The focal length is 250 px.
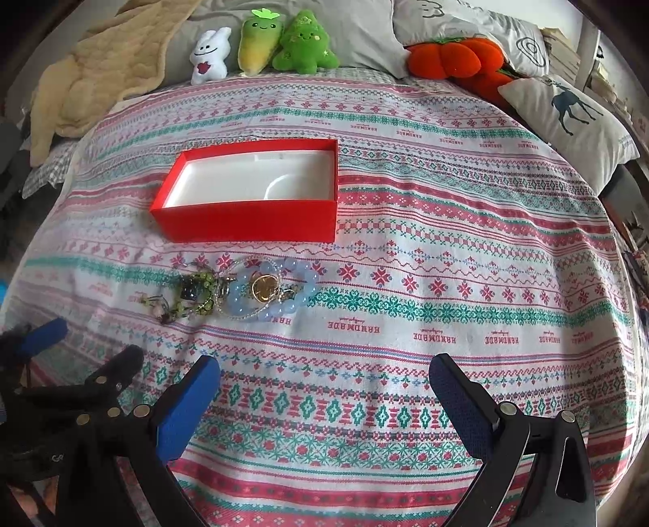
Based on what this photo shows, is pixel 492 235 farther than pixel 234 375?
Yes

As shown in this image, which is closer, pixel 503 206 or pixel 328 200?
pixel 328 200

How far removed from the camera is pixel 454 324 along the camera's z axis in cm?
19.9

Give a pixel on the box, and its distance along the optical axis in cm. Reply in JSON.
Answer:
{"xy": [248, 221], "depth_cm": 20.6}

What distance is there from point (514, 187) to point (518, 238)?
0.106 metres

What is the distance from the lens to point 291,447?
0.140 metres

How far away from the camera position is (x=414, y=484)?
13.2cm

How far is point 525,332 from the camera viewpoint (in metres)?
0.184

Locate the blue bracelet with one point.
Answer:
[272, 292]

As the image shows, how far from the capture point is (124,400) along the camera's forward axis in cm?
14.8

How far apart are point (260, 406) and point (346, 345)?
0.078 metres

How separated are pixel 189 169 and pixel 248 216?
11.7 cm

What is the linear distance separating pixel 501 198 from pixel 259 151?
0.319 m

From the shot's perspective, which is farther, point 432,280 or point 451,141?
point 451,141

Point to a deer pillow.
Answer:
(568, 118)

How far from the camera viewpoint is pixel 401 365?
18.0cm

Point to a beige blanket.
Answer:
[102, 69]

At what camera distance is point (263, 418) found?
0.150 metres

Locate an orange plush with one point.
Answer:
(458, 57)

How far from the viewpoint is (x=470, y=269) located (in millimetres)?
220

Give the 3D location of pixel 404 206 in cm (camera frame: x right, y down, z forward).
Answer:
(8.4, -8.4, 24.9)

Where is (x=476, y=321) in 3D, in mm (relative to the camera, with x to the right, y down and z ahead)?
(137, 33, 196)
